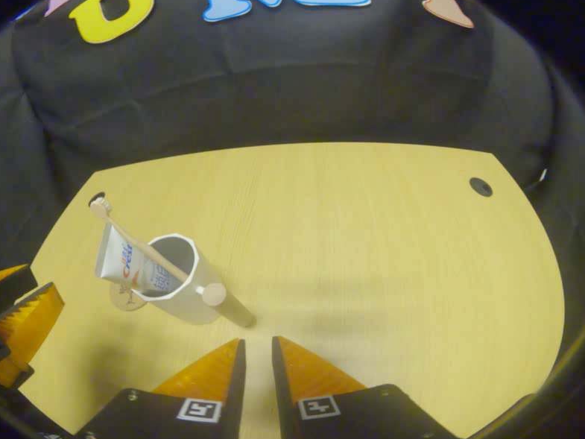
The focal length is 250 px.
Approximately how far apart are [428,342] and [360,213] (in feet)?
0.758

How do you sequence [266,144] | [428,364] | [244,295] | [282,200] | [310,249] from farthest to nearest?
[266,144] → [282,200] → [310,249] → [244,295] → [428,364]

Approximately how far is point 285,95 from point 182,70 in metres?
0.269

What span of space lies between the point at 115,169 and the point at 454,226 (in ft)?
2.892

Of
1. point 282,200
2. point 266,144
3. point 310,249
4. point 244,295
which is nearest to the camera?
point 244,295

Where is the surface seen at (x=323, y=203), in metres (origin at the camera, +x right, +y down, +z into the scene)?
(0.050, -0.030, 0.384)

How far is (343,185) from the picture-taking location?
40.9 cm

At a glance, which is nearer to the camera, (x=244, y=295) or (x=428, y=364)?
(x=428, y=364)

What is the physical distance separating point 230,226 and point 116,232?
0.229 m

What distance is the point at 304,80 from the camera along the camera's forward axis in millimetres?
454

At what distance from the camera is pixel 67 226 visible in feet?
1.407

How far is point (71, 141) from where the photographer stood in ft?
1.718

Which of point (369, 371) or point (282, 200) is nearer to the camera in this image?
point (369, 371)

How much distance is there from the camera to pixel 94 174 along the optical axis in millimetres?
608

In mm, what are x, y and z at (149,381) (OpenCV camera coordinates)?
(-173, 236, 195)

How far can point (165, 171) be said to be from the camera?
520 mm

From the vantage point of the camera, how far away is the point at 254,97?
19.61 inches

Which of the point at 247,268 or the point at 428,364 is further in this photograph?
the point at 247,268

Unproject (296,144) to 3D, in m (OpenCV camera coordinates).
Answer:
(0.014, -0.194, 0.526)

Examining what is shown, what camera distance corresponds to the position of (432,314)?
0.231 meters

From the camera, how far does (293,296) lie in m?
0.277

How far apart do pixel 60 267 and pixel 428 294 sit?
0.689m

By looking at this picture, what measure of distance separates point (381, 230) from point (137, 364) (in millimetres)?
405
